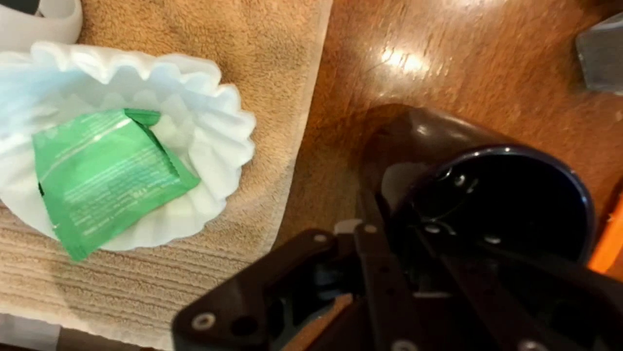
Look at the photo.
[request] How wide is the green packet, for grasping purposes?
[reply] 8.3 centimeters
